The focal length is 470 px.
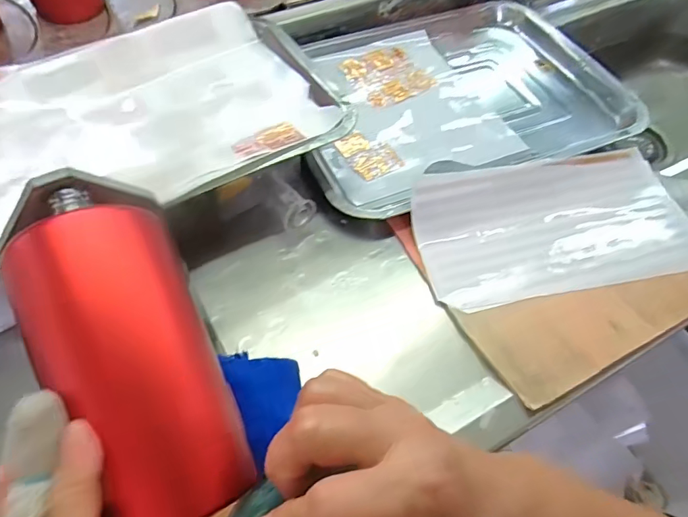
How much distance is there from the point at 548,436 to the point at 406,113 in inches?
34.10

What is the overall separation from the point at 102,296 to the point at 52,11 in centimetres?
43.5

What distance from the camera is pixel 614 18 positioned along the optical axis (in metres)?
0.698

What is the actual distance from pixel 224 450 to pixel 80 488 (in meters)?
0.065

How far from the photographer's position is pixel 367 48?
0.560 m

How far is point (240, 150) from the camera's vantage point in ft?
1.289

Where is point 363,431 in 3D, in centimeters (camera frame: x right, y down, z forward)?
(0.8, 6.9, 18.5)

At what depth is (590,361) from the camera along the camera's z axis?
0.351 metres

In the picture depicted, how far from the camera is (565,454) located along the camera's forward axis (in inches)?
40.65

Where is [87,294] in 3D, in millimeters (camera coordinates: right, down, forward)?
(-128, 18, 232)

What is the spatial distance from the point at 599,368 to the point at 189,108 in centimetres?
38.9

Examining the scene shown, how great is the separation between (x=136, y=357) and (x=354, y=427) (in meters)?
0.117

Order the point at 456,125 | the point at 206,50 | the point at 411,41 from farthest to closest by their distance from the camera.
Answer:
the point at 411,41, the point at 456,125, the point at 206,50

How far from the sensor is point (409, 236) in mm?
412

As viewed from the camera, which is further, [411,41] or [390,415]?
[411,41]

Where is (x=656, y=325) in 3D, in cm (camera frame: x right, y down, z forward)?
(24.3, 5.2, 37.3)

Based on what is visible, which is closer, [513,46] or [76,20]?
[76,20]

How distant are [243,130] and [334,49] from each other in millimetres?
215

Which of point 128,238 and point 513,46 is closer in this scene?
point 128,238

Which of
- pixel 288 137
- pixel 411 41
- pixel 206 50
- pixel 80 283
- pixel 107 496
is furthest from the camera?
pixel 411 41

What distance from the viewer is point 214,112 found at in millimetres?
413

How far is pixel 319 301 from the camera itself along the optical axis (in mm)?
378

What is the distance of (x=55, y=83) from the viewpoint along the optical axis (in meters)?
0.412
